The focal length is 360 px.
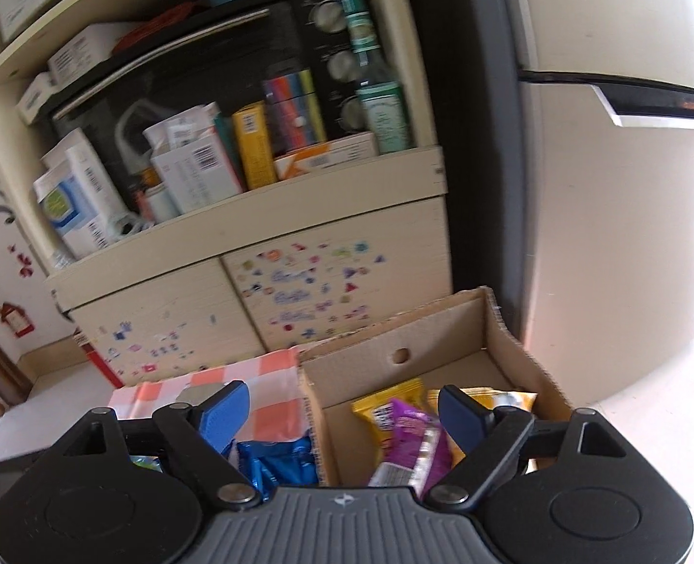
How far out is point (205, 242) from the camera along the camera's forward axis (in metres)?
0.389

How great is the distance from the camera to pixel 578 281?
0.356m

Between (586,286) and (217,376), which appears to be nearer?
(586,286)

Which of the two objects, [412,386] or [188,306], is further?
[188,306]

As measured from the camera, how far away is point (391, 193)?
15.27 inches

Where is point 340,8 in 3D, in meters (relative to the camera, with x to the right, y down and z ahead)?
(-0.006, -0.321, 0.333)

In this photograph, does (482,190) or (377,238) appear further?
(482,190)

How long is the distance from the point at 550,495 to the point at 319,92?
442 millimetres

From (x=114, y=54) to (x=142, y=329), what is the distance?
0.381 metres

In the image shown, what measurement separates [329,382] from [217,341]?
0.686 ft

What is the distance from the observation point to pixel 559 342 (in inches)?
16.18

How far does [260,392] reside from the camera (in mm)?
415

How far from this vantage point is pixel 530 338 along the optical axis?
401 mm

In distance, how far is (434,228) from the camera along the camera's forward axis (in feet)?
1.371

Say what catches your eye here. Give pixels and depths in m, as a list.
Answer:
- open cardboard box (508, 342): 0.308 m

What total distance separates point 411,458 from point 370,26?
1.387ft

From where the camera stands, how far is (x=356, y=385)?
1.126 feet

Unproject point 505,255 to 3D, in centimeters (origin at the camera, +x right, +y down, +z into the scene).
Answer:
(21.2, -3.8, 45.0)
